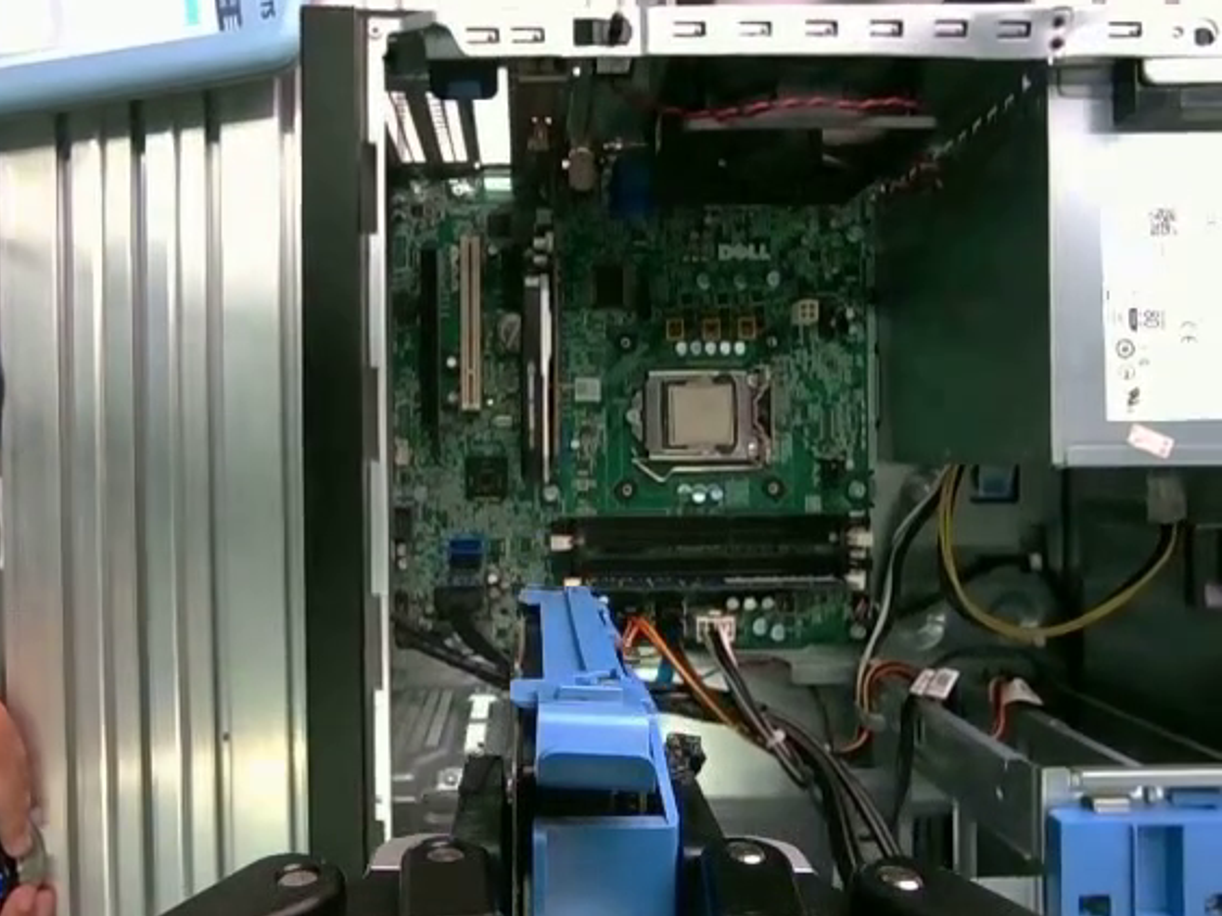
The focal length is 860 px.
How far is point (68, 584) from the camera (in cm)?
45.6
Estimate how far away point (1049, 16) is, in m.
0.28
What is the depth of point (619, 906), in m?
0.12
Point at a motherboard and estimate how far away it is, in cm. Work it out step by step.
Pixel: (630, 398)
Edges: (618, 608), (637, 216)
Span in pixels = √((637 - 618)² + (608 - 216)²) = 392 px
True span ≈ 19.8 cm
Depth = focal length × true span / span in pixels = 860 × 19.8 / 392 = 43.4 cm
